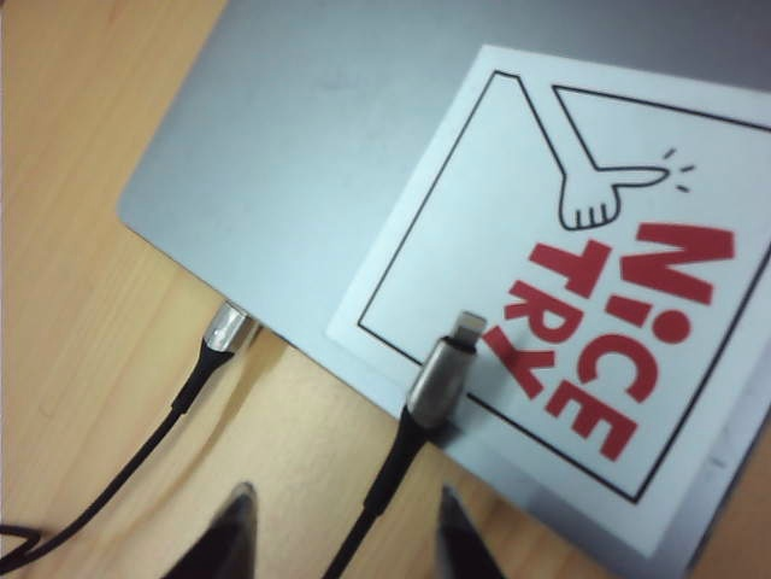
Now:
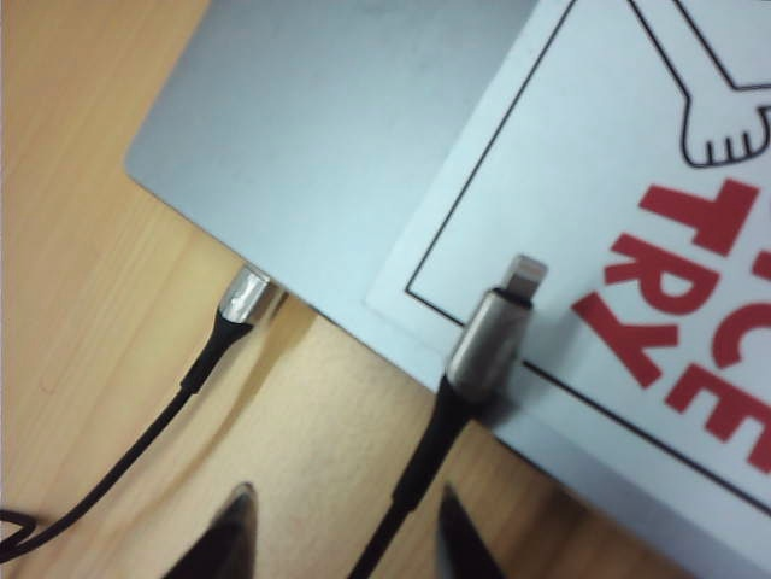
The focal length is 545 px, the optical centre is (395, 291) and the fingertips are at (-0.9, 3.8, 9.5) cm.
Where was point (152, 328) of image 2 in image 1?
[143, 356]
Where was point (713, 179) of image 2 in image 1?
[580, 239]
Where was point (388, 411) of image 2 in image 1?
[349, 424]
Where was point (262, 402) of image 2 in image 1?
[243, 418]
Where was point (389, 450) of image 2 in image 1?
[350, 457]
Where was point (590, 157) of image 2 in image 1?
[495, 219]
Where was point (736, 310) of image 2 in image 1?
[594, 339]
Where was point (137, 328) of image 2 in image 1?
[130, 356]
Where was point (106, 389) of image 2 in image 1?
[103, 411]
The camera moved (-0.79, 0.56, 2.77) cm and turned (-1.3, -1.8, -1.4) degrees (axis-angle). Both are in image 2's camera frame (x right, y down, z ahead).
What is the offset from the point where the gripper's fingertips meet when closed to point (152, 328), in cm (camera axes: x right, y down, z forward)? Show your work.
In image 1: (143, 356)
Lens distortion: small
Corrected for the turn = (143, 356) rotated by (1.3, 1.8, 1.4) degrees = (163, 337)
Disparity in x = 163 - 152 = 11 px
Pixels from centre = 163 - 395 = -232 px
Depth = (focal length * move right - pixels from centre * move ahead) / disparity = (545 * (-0.79) - (-232) * 2.77) / 11 = (-430.55 - (-642.64)) / 11 = 212.09 / 11 = 19.3 cm
Right of the camera = (x - centre x) * depth / focal length = (152 - 395) * 19.3 / 545 = -8.6 cm
Down from the camera = (y - centre y) * depth / focal length = (328 - 291) * 19.3 / 545 = 1.3 cm
Offset = (right, down, depth) - fingertips = (-8.6, 1.3, 19.3) - (-0.9, 3.8, 9.5) = (-7.7, -2.5, 9.8) cm
Would the fingertips close on that exact spot? no
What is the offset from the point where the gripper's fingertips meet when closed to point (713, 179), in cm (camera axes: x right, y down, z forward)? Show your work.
In image 1: (580, 239)
Lens distortion: small
Corrected for the turn = (580, 239) rotated by (1.3, 1.8, 1.4) degrees = (601, 231)
Disparity in x = 601 - 713 = -112 px
Pixels from centre = 601 - 395 = 206 px
Depth = (focal length * move right - pixels from centre * move ahead) / disparity = (545 * (-0.79) - 206 * 2.77) / (-112) = (-430.55 - 570.62) / (-112) = -1001.17 / (-112) = 8.9 cm
Right of the camera = (x - centre x) * depth / focal length = (713 - 395) * 8.9 / 545 = 5.2 cm
Down from the camera = (y - centre y) * depth / focal length = (179 - 291) * 8.9 / 545 = -1.8 cm
Offset = (right, down, depth) - fingertips = (5.2, -1.8, 8.9) - (-0.9, 3.8, 9.5) = (6.1, -5.6, -0.6) cm
Would the fingertips close on that exact spot? no
